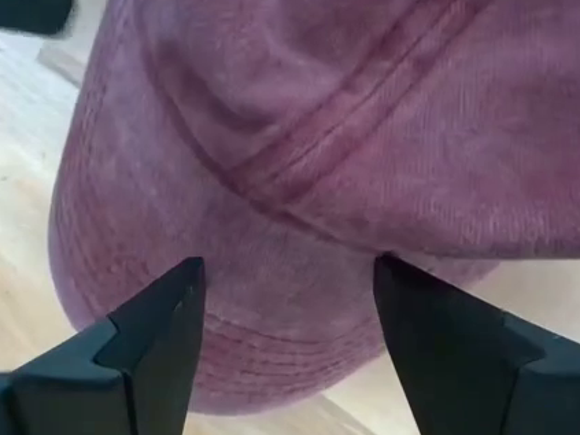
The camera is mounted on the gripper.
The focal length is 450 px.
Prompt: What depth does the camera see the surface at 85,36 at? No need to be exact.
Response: About 18 centimetres.

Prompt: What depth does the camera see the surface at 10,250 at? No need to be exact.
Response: About 20 centimetres.

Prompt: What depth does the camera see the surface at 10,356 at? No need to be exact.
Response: About 20 centimetres.

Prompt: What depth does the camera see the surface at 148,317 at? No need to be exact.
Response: About 7 centimetres.

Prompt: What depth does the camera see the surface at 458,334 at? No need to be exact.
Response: About 7 centimetres.

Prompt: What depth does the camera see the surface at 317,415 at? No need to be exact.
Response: About 17 centimetres.

